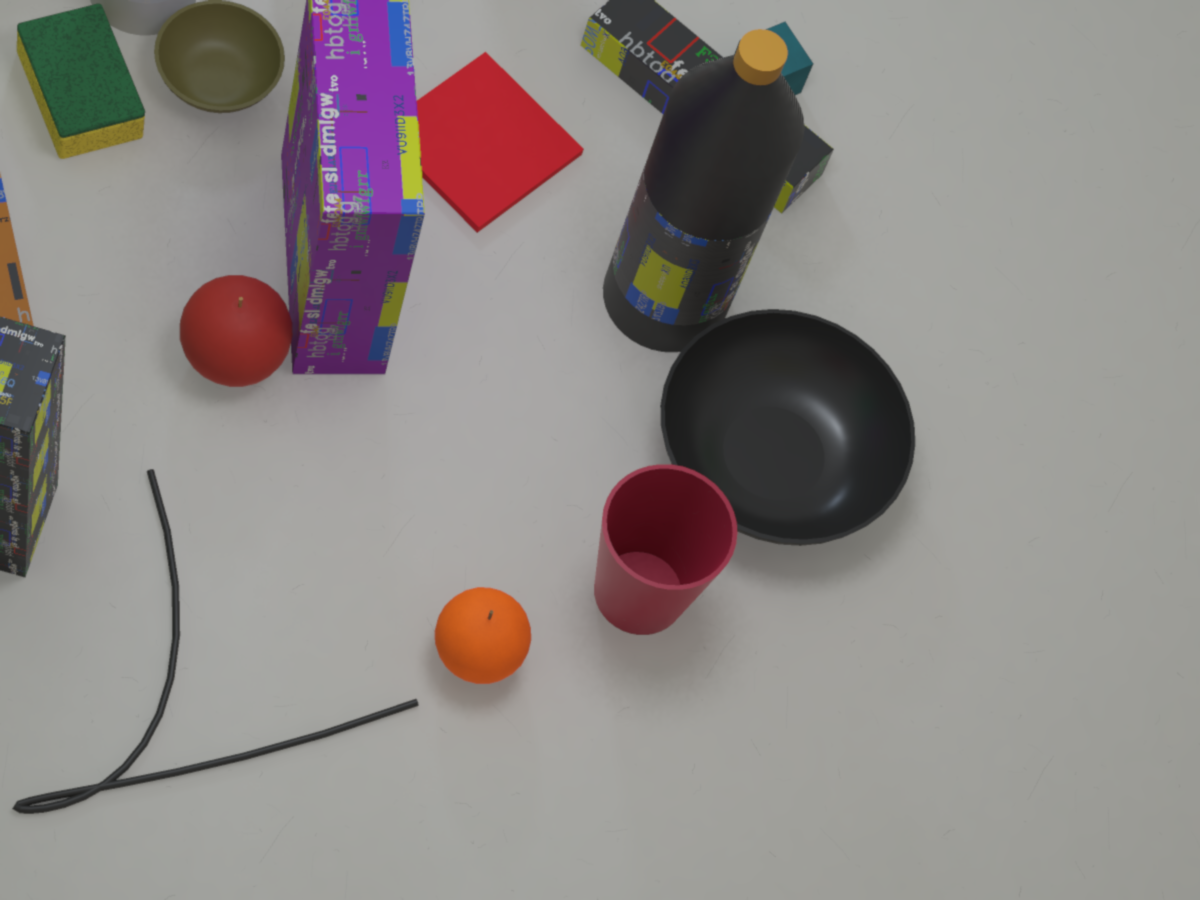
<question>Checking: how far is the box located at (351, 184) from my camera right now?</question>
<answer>The camera is 1.95 metres from the box located at (351, 184).</answer>
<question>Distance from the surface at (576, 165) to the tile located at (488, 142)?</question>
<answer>0.06 metres</answer>
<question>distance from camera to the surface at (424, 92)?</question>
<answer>It's about 2.25 metres away.</answer>
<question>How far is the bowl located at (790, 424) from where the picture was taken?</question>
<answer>Roughly 2.18 metres from the viewpoint.</answer>
